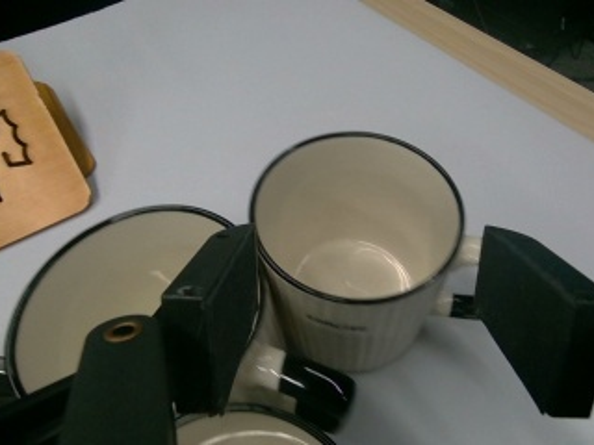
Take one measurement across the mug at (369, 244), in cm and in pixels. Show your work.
Actual span: about 8.0 cm
Edge pixels: (270, 277), (462, 214)
Span in the image = sqrt((462 - 270)^2 + (277 - 214)^2) = 202 px
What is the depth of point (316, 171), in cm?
19.6
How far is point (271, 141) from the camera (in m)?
0.320
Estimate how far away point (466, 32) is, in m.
0.448
